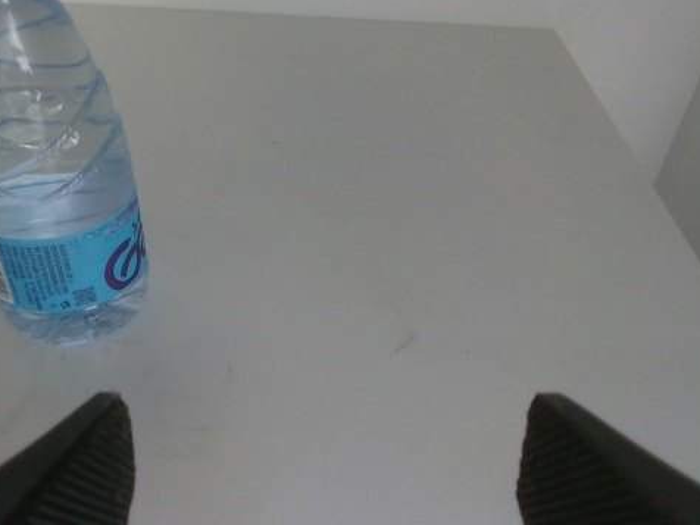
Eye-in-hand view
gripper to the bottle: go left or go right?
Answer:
left
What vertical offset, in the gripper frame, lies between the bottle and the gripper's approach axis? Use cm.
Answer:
2.9 up
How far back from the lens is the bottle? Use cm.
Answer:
22.4
